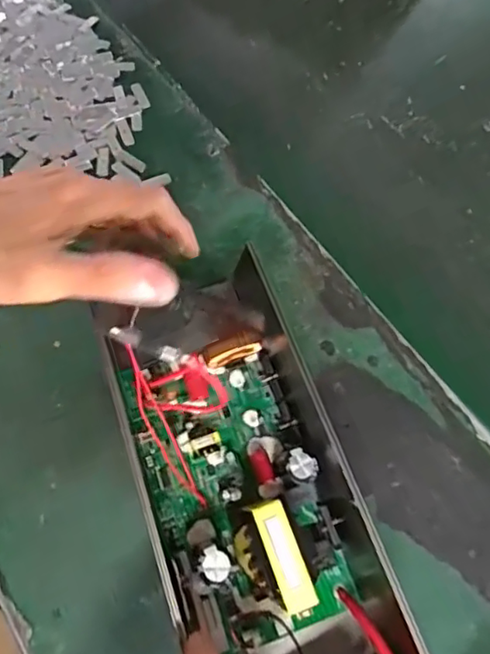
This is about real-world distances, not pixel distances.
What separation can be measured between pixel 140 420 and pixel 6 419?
8.3 centimetres

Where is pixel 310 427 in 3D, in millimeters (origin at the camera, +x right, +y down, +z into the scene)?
(37, 57, 356)

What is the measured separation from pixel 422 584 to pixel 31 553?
21.7cm

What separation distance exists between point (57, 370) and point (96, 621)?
13.5 centimetres

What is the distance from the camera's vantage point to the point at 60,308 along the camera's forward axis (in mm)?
354

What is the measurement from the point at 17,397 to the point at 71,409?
0.035 metres

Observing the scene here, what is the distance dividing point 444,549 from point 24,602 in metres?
0.235

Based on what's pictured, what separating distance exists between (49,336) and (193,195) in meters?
0.144

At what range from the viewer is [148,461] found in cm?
33.0

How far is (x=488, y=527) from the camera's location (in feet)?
1.183

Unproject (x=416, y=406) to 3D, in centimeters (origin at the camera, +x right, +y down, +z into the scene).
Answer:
(10.5, 4.5, 37.1)

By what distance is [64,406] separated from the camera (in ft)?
1.113

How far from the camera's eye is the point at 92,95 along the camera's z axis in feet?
1.317

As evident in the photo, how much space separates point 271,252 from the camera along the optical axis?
0.385m

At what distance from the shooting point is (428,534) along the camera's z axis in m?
0.355

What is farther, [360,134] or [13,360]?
[360,134]

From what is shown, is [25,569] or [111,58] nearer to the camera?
[25,569]

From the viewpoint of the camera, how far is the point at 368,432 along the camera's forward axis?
14.32 inches

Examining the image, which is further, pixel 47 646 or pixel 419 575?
pixel 419 575

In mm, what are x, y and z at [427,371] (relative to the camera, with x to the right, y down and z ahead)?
(117, 24, 386)

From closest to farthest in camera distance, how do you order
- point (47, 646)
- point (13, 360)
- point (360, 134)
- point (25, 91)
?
point (47, 646)
point (13, 360)
point (25, 91)
point (360, 134)

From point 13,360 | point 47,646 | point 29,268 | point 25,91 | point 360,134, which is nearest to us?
point 29,268

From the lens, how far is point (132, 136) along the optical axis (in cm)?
40.0
